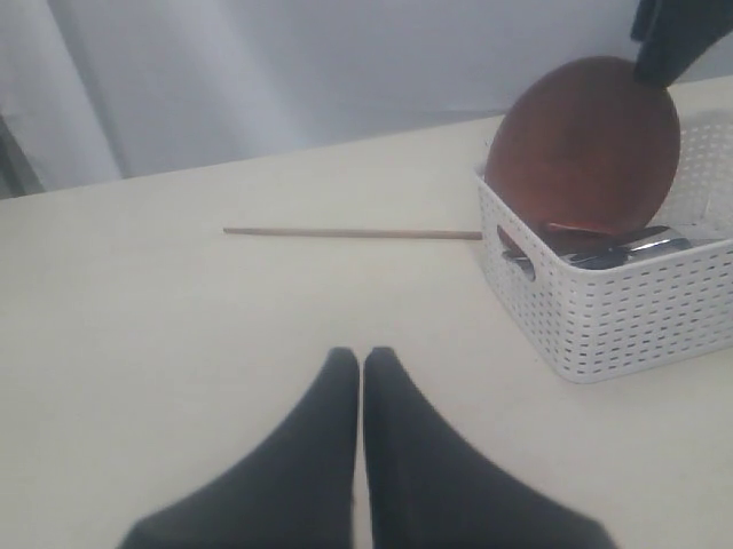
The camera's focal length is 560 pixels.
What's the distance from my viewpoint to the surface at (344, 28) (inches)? 25.6 in
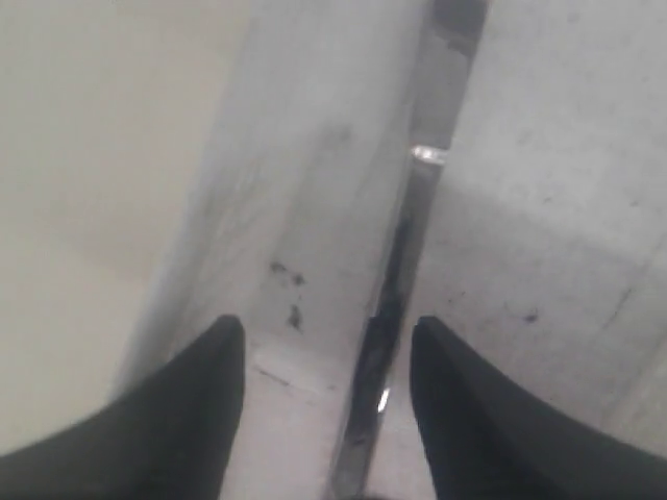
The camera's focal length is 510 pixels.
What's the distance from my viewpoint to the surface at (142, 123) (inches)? 8.3 in
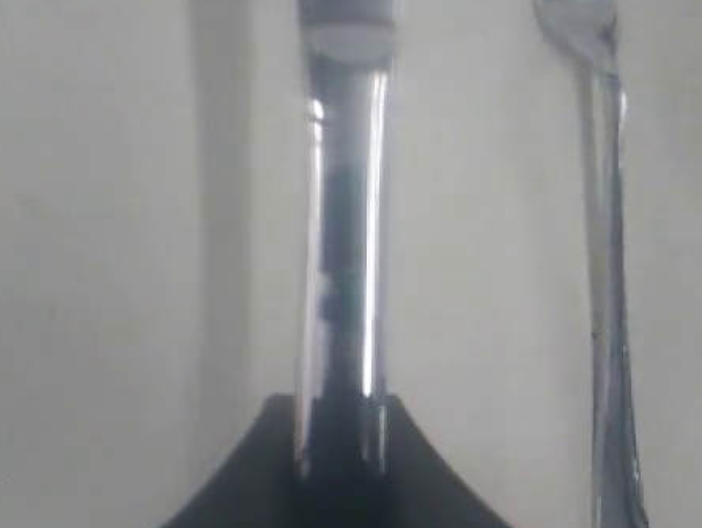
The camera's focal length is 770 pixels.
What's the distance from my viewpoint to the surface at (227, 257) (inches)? 6.7 in
